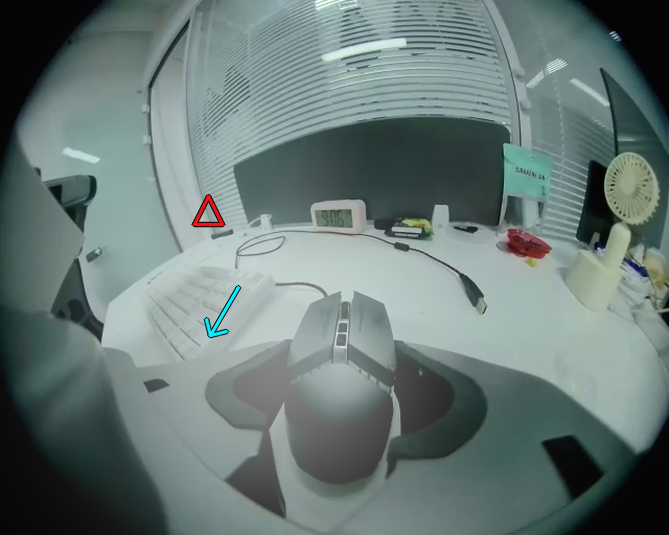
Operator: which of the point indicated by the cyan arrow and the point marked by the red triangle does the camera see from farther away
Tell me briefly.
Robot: the point marked by the red triangle
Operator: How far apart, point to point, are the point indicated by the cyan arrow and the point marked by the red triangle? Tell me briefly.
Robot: Around 90.6 cm, point to point.
